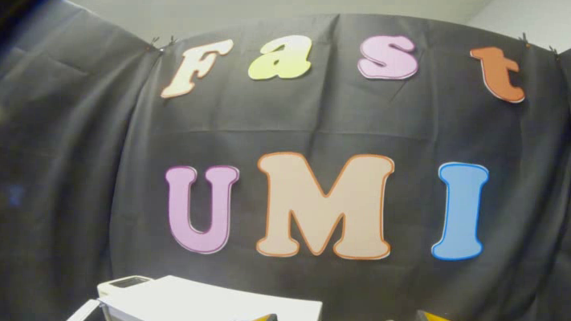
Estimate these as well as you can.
Range to the spot at pixel (x=478, y=125), in m? Round it. -> 0.59 meters
Determine whether the spot at pixel (x=500, y=256) is located at a distance greater than 1 meter from the camera. True or false? -> false
what depth is the spot at pixel (x=514, y=138) at
(in m) Round it. -> 0.54 meters
How far into the scene is the spot at pixel (x=293, y=150), counting from the camera, in m? Round it. -> 0.71 meters
I'd like the distance from the camera to the spot at pixel (x=481, y=250). (in m) Round it. -> 0.51 meters
please estimate depth for the spot at pixel (x=432, y=205)
(in m) Round it. -> 0.58 meters
